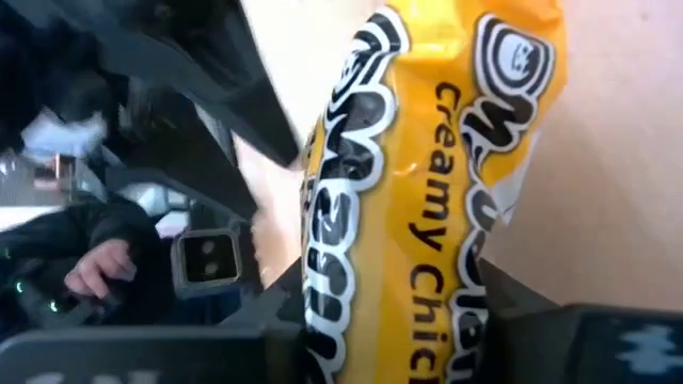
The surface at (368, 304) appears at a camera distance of 0.055 m.
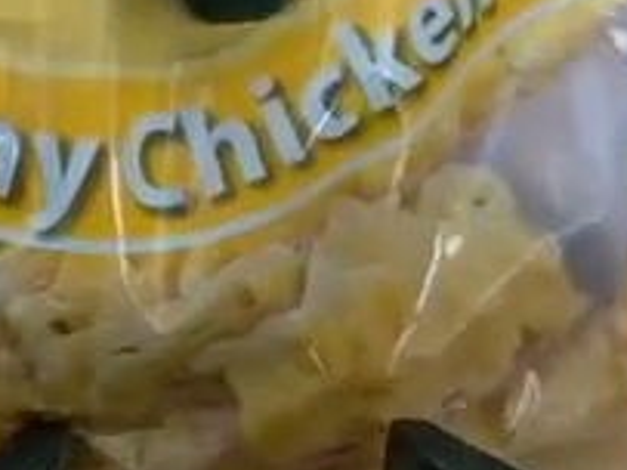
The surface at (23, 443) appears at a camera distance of 0.094 m.
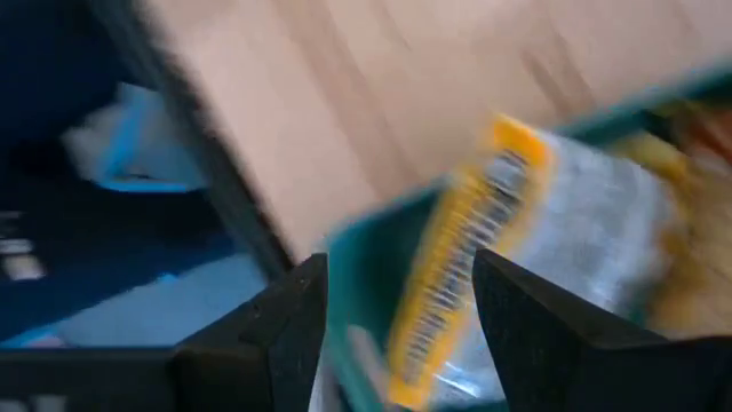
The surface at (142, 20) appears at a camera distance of 0.238 m.
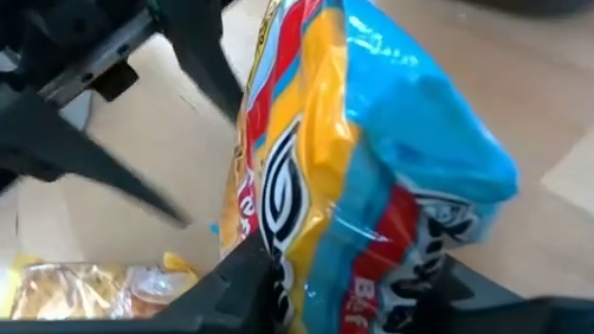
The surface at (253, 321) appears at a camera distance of 0.060 m.
